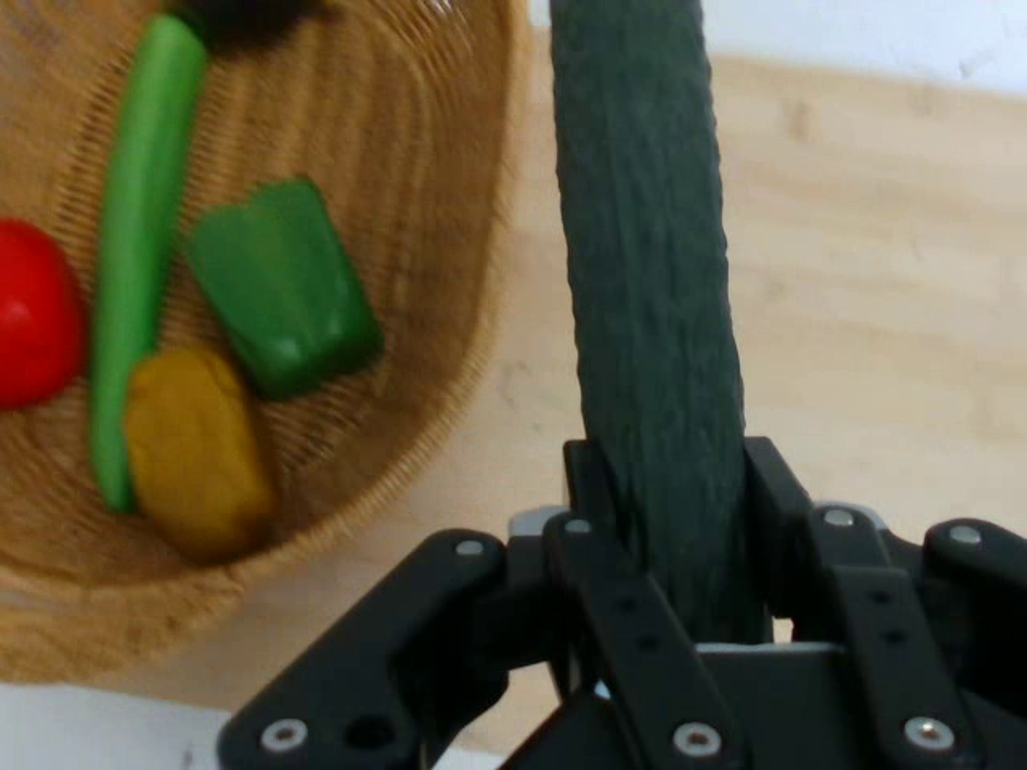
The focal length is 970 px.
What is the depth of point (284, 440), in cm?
42.6
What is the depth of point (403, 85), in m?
0.48
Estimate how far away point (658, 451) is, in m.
0.17
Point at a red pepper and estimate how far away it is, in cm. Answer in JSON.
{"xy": [40, 303], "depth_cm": 38.8}
